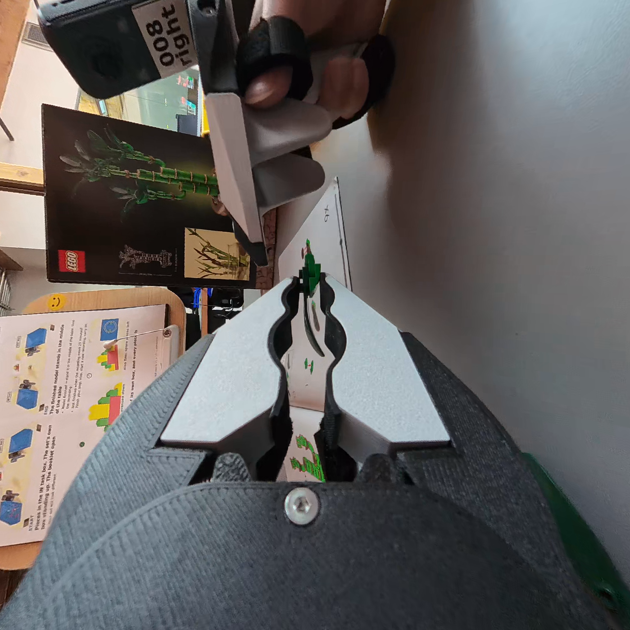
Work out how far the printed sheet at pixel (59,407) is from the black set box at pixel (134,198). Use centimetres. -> 29.3 centimetres
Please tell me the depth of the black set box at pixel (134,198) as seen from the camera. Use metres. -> 0.339 metres
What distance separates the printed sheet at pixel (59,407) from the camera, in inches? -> 15.2 inches
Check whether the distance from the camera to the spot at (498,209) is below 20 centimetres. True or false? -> true
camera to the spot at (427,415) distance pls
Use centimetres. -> 7.1 centimetres
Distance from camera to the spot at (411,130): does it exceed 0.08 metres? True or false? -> true
